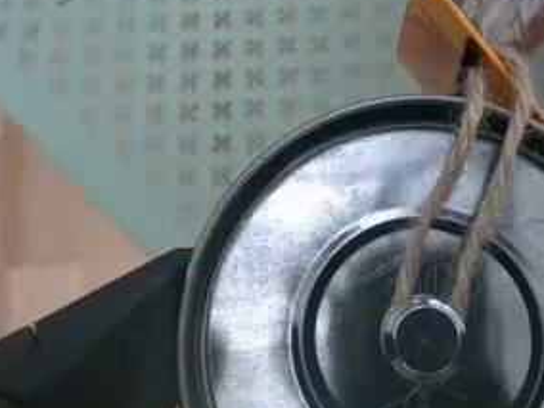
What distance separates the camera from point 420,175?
0.102m

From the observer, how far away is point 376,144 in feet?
0.342

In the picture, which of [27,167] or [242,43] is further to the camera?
[27,167]

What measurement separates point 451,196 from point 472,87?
20 millimetres

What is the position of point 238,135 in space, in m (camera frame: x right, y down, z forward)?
(-0.011, -0.023, 0.212)

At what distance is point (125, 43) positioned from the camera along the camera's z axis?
0.737 feet

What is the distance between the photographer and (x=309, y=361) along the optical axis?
0.100m

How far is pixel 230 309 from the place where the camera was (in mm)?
103

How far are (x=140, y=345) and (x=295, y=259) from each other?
2.8cm

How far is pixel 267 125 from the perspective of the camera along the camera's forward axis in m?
0.211

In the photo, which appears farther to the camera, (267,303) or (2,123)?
(2,123)

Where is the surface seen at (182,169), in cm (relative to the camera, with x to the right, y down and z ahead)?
(-2.9, -1.2, 21.3)

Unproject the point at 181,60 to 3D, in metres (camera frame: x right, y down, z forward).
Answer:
(-0.031, -0.050, 0.221)

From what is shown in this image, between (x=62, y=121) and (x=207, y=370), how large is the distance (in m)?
0.146

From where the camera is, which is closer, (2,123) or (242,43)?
(242,43)

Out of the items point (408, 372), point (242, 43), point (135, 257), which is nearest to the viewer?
point (408, 372)

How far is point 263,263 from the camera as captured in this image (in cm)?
10.4

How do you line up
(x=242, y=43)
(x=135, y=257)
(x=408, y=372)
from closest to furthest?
(x=408, y=372) → (x=242, y=43) → (x=135, y=257)

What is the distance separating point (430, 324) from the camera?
93 mm

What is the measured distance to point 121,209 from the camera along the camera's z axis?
0.698 ft

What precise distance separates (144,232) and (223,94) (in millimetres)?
53

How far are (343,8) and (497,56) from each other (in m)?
0.117

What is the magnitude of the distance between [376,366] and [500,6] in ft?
0.317
